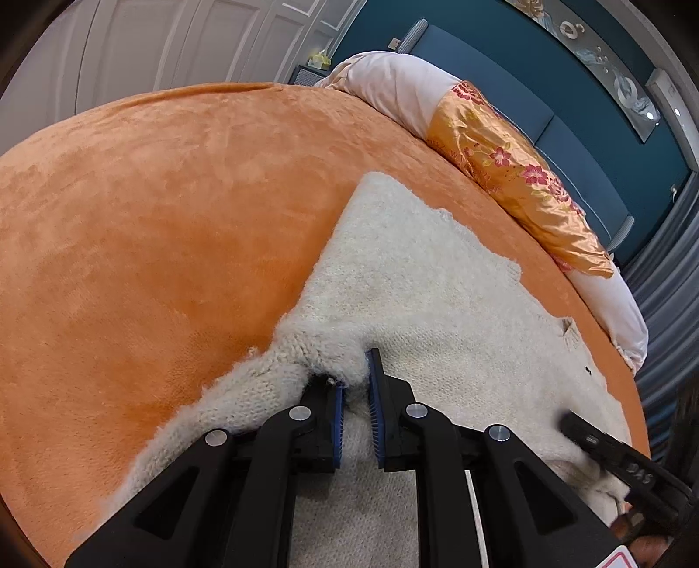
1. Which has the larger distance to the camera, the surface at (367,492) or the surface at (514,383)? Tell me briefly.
Farther: the surface at (514,383)
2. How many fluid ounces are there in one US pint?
There are 16 US fluid ounces in one US pint.
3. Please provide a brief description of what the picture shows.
A gripper with two dark jaws grasps a cream knitted garment lying on an orange bedspread, with white and gold floral pillows and a blue headboard behind it.
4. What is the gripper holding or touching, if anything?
A cream fuzzy knitted garment
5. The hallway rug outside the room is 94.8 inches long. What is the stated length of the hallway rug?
The hallway rug is stated to be 94.8 inches long.
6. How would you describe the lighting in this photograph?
Bright and fairly even
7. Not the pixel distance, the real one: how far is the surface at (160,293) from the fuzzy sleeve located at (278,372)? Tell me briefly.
About 2.3 in apart.
